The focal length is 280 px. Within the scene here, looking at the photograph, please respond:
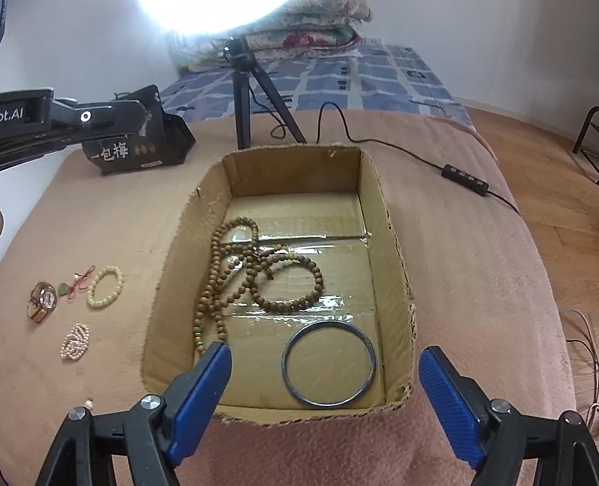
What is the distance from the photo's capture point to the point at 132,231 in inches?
13.45

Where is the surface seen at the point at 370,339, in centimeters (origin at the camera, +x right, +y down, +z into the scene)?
(5.5, 7.6, 20.8)

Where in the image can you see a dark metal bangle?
(328,364)

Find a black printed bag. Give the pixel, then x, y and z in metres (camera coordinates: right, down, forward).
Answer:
(135, 146), at (-0.288, -0.174, 0.416)

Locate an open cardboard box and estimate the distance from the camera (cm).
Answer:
(393, 243), 20.0 cm

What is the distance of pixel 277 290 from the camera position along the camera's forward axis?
250mm

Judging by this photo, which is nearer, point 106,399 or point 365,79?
point 106,399

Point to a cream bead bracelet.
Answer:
(105, 287)

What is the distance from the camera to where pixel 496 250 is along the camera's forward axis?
261 millimetres

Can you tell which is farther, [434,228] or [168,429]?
[434,228]

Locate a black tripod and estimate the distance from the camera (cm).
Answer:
[243,91], 31.6 cm

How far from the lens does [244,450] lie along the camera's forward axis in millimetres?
166

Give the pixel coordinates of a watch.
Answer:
(42, 301)

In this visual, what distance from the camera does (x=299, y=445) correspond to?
0.546 ft

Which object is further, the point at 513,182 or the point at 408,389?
the point at 513,182

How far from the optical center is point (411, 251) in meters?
0.27

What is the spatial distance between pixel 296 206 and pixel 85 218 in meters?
0.37

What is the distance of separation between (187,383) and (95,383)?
22.8cm

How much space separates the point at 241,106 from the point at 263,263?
20.5 cm

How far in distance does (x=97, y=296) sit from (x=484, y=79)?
6.071ft

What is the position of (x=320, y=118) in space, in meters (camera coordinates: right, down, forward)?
(0.034, -0.229, 0.485)

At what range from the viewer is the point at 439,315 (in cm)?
22.2

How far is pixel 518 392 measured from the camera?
16.1 centimetres
